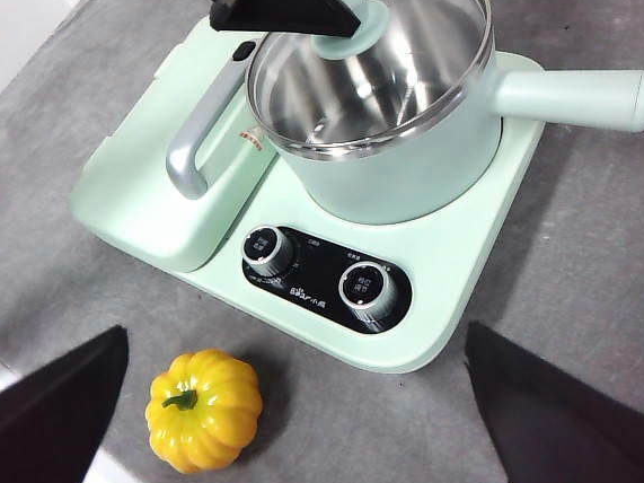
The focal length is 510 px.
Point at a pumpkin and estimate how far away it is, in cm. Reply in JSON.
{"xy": [205, 410], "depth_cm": 34.0}
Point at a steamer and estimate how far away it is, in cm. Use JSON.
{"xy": [402, 165], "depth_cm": 29.8}
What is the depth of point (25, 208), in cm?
63.6
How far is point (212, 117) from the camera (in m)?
0.383
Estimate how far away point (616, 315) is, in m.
0.317
